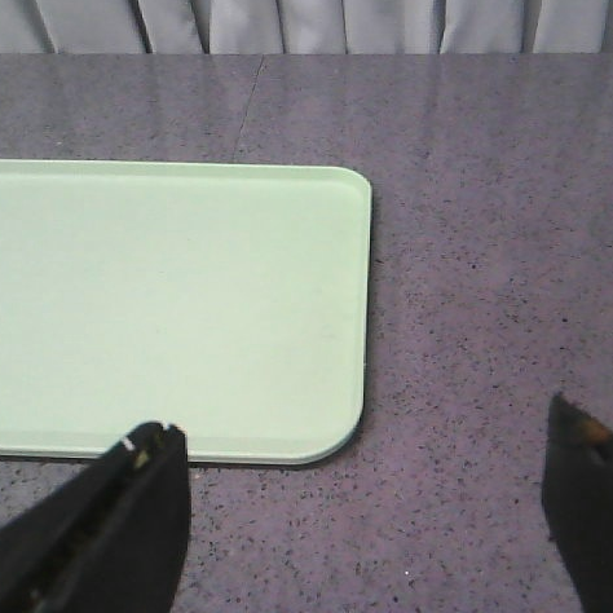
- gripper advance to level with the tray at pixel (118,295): 27.8 cm
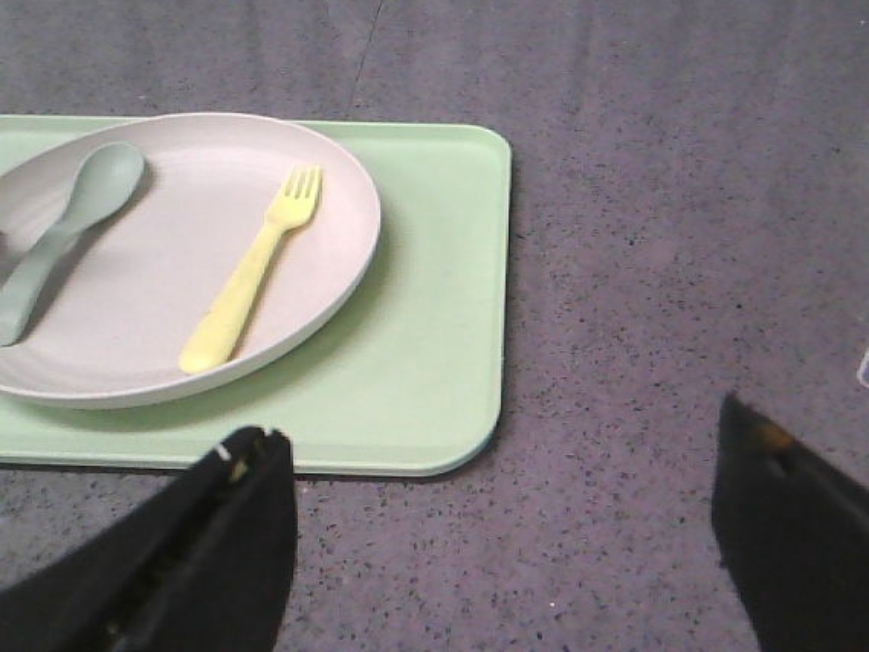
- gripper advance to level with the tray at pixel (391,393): 20.8 cm
